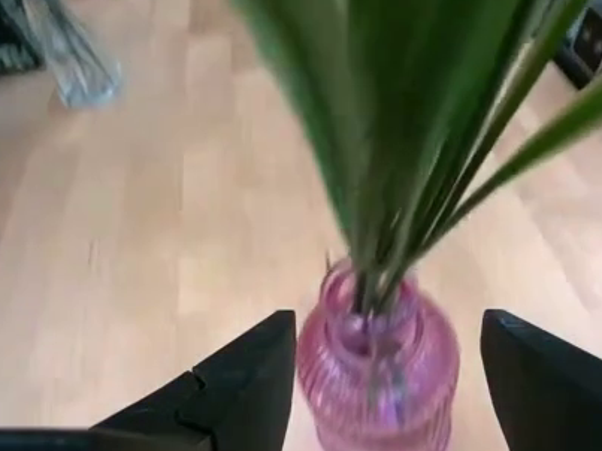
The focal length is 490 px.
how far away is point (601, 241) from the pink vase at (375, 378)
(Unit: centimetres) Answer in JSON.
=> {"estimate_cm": 21.8}
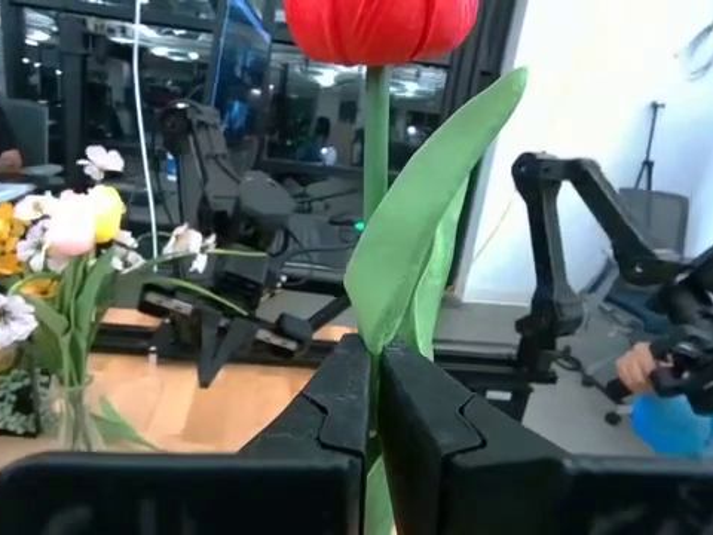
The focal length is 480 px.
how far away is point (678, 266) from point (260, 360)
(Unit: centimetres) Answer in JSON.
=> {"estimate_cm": 63.1}
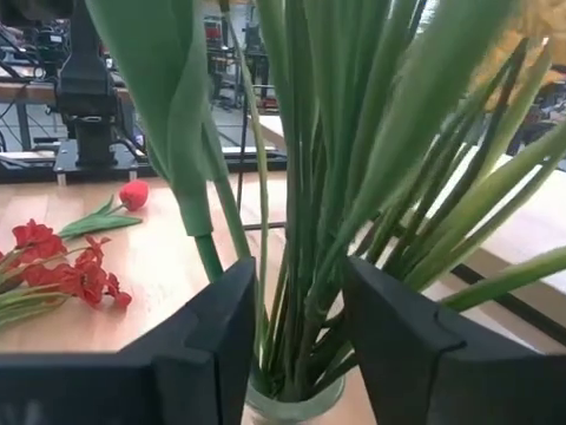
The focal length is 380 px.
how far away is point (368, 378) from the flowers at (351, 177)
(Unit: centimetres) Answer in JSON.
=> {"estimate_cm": 5.1}
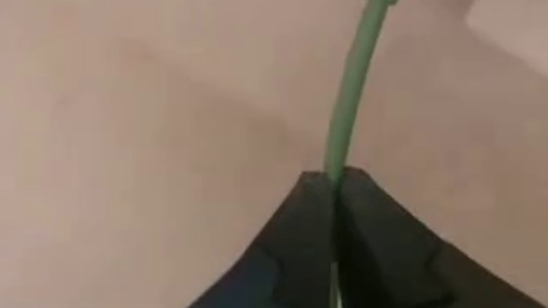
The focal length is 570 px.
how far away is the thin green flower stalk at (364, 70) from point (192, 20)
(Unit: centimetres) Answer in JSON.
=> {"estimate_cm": 4.7}
